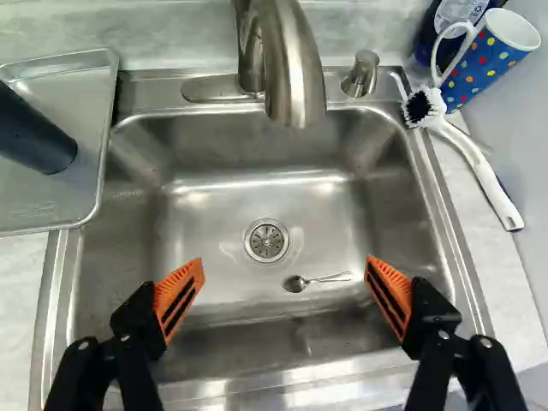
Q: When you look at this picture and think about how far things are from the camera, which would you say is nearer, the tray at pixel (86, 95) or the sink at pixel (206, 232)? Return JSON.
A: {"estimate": "tray"}
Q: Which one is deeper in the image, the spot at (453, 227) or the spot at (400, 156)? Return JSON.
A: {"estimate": "spot at (400, 156)"}
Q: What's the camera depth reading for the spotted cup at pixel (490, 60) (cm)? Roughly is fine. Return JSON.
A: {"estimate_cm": 28}
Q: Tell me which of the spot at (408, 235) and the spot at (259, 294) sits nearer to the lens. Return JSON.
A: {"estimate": "spot at (408, 235)"}
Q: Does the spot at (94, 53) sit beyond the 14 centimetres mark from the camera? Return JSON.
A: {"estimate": true}
